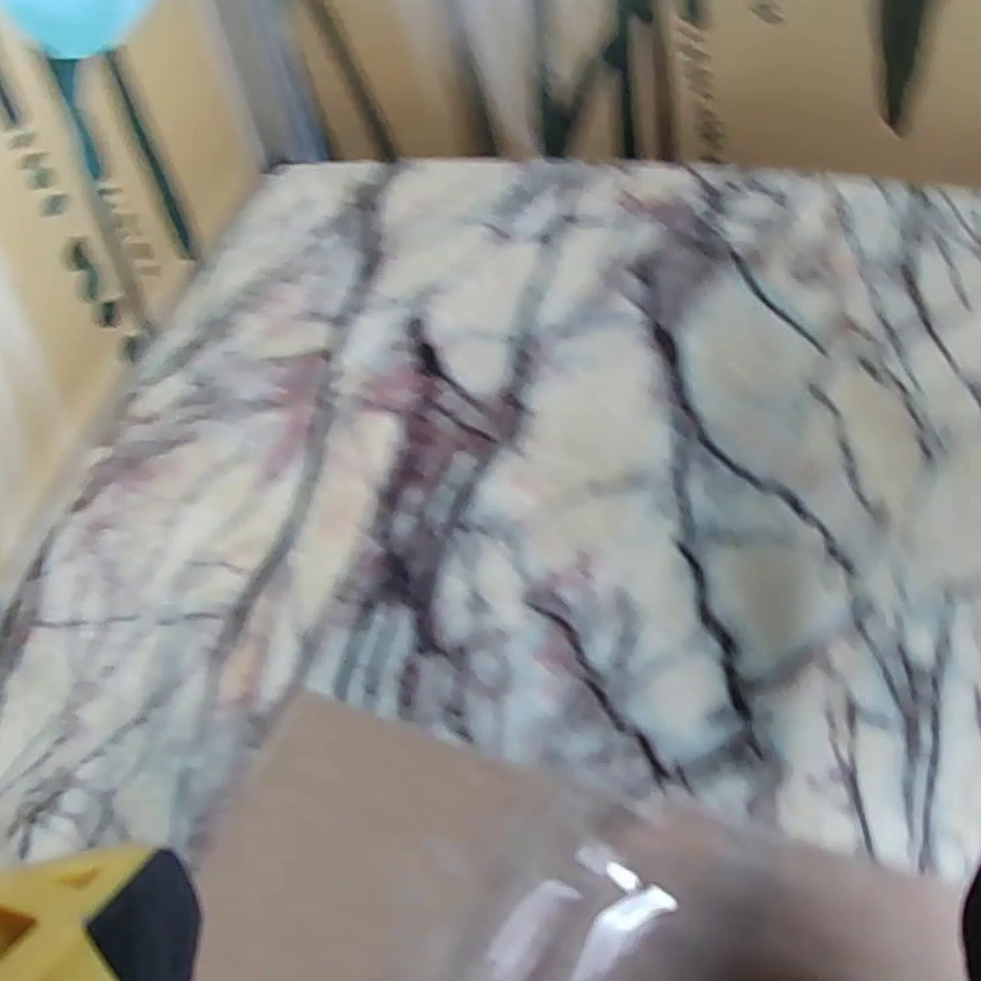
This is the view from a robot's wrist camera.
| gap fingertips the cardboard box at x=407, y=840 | 1.9 in |
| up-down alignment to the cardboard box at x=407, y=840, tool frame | 1.2 in down |
